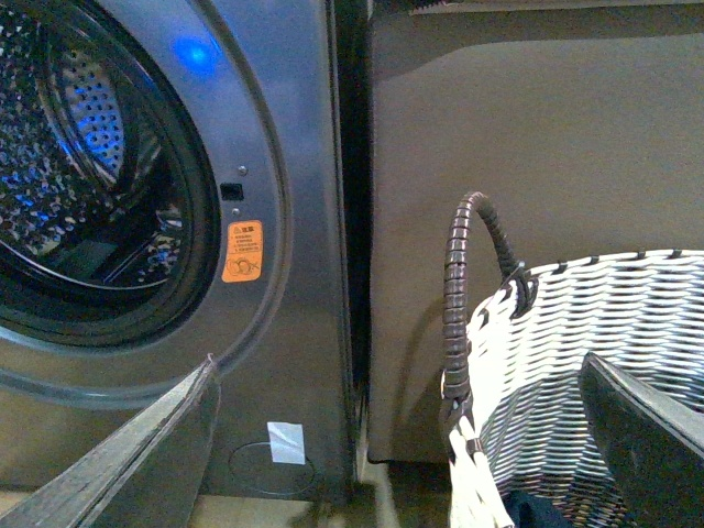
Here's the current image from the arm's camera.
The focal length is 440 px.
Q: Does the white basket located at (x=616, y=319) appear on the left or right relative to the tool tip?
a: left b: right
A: b
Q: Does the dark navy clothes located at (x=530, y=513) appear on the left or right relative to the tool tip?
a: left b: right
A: b
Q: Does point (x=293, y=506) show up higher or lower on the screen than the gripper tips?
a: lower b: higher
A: a
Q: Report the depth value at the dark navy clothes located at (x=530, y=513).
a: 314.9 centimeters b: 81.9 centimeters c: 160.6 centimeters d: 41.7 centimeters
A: d
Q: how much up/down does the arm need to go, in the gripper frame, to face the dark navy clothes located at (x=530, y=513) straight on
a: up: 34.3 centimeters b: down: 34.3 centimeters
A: b
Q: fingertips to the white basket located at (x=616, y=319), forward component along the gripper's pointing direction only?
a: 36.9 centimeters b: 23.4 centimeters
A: b
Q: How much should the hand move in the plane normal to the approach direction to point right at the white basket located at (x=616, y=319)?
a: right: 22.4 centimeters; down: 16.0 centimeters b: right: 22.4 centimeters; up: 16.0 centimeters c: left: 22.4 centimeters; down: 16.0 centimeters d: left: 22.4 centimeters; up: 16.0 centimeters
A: a
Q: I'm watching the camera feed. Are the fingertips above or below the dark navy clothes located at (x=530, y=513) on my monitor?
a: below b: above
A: b
